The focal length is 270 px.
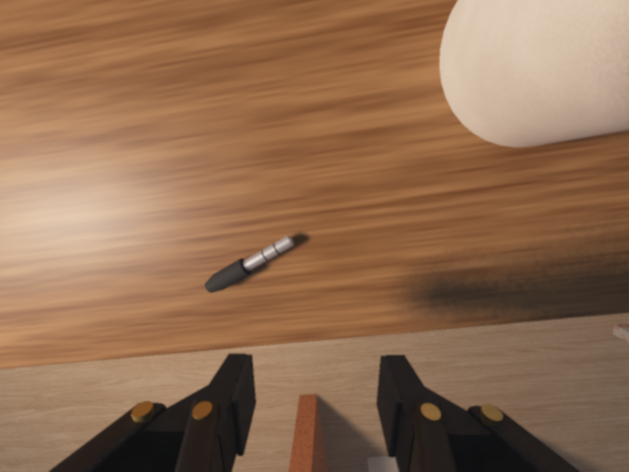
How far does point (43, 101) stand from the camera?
0.467 ft

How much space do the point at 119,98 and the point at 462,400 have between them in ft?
4.954

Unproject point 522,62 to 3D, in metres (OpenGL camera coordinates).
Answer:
(0.063, 0.053, -0.083)

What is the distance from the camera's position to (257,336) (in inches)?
6.38

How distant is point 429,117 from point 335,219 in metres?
0.068

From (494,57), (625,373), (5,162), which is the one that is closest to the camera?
(494,57)

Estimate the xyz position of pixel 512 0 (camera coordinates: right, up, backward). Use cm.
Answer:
(5.7, 6.8, -7.8)

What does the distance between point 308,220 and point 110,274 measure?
0.397 ft

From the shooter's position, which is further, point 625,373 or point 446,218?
point 625,373

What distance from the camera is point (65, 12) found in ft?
0.437

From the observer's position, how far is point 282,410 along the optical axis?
49.20 inches

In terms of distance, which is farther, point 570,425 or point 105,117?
point 570,425

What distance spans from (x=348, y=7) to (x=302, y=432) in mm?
1253

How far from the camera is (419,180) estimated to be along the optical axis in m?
0.139

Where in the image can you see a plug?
(245, 266)

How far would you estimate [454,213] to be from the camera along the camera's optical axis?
141mm

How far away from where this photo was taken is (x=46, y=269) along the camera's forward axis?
161 millimetres

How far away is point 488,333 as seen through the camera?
3.670 feet
